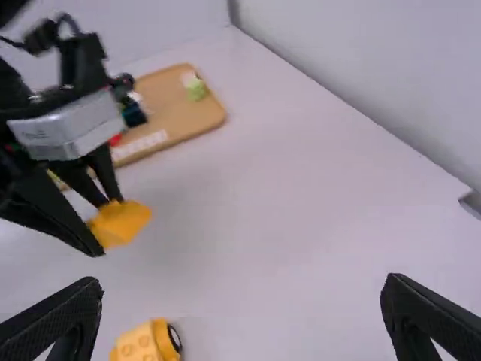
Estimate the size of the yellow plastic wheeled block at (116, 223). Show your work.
Real size ≈ 3.9 cm
Opposite edges: (99, 242), (136, 202)
Size in the image = √((136 − 99)² + (242 − 202)²) = 54 px
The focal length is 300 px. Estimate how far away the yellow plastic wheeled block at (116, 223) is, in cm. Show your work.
Distance from the camera = focal length × real size / size in the image = 300 × 3.9 / 54 = 21.7 cm
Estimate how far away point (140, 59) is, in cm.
76.2
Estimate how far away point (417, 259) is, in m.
0.307
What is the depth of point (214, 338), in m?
0.289
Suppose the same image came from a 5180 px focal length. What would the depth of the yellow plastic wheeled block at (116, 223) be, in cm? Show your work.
Distance from the camera = focal length × real size / size in the image = 5180 × 3.9 / 54 = 374.1 cm
